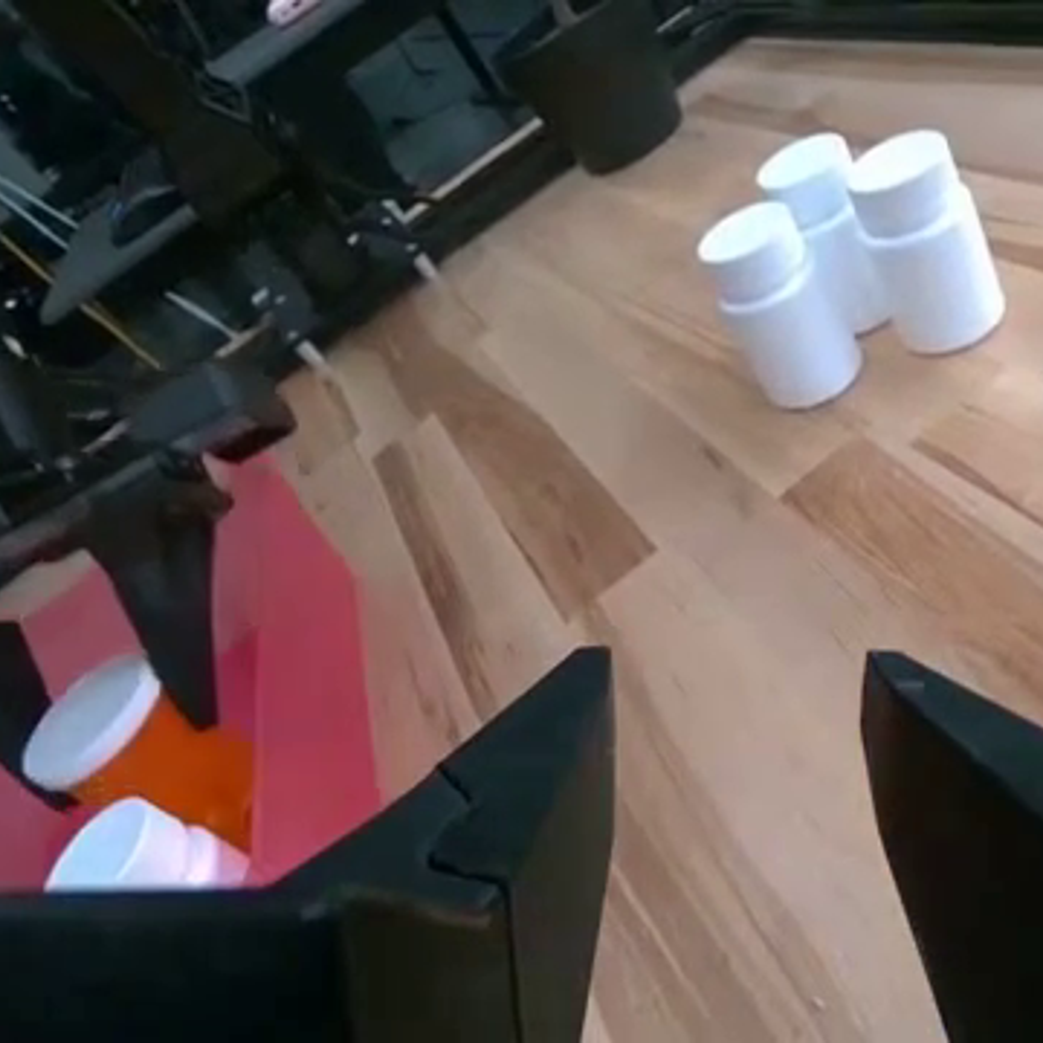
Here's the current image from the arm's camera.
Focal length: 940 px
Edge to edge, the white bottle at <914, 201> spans 3.8 centimetres.
